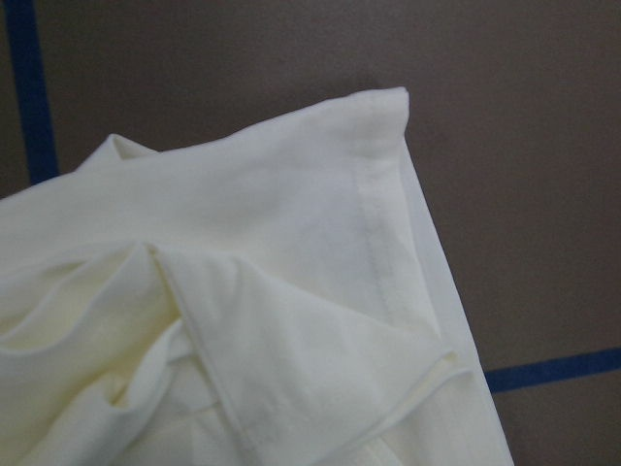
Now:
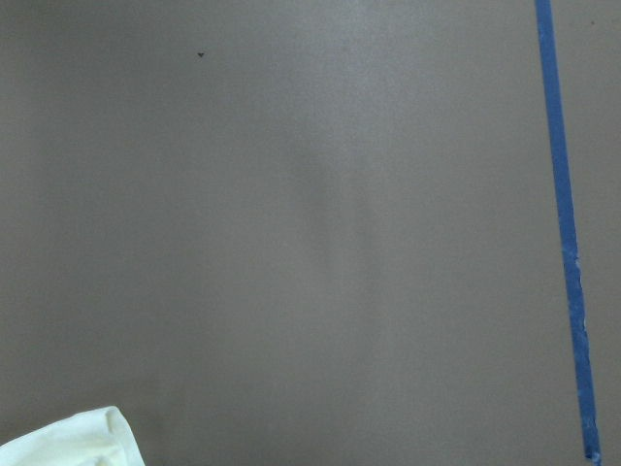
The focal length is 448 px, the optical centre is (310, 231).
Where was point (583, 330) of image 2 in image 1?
out of view
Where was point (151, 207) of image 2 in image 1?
out of view
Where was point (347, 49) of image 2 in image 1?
out of view
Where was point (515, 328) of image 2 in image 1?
out of view
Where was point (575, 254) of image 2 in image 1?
out of view
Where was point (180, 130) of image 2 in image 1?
out of view
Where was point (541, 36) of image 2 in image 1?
out of view
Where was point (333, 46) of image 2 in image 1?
out of view
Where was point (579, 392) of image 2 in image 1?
out of view
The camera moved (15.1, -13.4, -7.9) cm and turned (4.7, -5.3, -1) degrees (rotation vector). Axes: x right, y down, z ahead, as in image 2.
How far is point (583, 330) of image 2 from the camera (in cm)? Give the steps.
Same point in image 1: out of view, so can't triangulate
Depth by eye: about 27.7 cm
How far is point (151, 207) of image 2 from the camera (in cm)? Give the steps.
Same point in image 1: out of view, so can't triangulate
Depth by eye: about 27.0 cm
